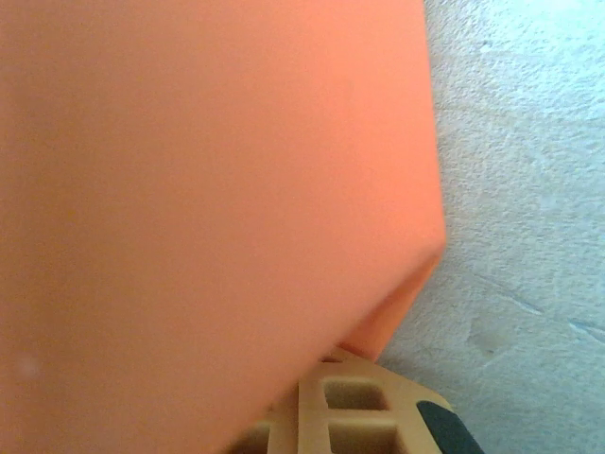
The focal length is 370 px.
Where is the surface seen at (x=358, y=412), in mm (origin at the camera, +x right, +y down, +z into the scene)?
(10, 31, 61)

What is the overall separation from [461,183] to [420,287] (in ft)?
0.07

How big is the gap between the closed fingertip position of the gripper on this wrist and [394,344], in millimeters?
26

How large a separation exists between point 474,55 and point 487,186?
0.074 feet

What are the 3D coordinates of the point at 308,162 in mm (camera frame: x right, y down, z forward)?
(1, -10, 60)

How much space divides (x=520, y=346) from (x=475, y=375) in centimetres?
1.0

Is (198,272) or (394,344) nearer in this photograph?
(198,272)

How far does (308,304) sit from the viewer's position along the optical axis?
0.06m

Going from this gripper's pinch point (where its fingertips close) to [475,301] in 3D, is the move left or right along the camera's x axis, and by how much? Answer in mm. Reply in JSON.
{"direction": "right", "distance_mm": 32}

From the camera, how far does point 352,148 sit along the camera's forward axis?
0.213 ft

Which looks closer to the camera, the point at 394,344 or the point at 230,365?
the point at 230,365

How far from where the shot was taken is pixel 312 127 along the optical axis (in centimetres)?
6.1

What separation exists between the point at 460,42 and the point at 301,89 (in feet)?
0.10

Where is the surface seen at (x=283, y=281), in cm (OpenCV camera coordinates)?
(-0.3, 0.9, 5.8)

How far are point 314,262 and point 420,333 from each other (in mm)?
31

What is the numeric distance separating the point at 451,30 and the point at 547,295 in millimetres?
48

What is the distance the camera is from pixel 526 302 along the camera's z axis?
63 mm

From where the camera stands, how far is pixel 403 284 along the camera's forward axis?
0.07 metres

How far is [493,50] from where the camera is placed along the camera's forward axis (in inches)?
2.42

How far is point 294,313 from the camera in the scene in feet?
0.20

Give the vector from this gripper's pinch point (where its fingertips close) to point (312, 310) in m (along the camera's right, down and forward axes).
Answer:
(0.001, -0.020, -0.033)

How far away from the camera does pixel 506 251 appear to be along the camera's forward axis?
6.4 cm

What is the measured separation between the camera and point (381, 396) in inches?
2.70
